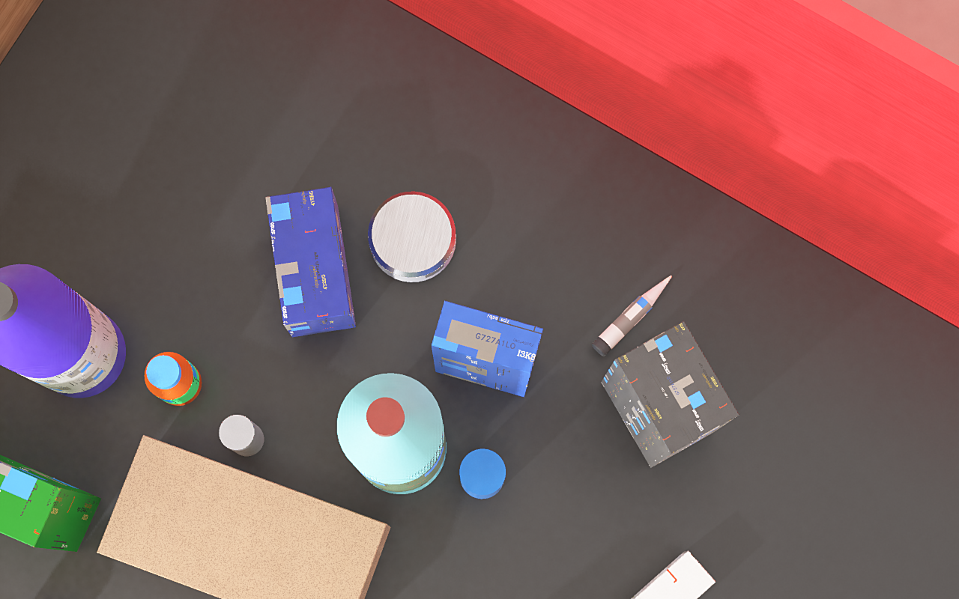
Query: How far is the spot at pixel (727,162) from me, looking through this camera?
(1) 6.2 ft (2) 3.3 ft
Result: 1
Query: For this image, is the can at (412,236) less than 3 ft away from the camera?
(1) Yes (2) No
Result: 2
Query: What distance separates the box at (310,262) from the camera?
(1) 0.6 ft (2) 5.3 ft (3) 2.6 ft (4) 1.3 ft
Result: 2
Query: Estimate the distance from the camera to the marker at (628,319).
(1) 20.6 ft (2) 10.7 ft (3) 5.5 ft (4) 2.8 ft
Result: 3
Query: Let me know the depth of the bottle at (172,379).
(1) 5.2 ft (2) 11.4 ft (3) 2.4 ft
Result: 1
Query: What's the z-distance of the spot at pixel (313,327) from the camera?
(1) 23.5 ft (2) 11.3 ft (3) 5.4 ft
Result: 3
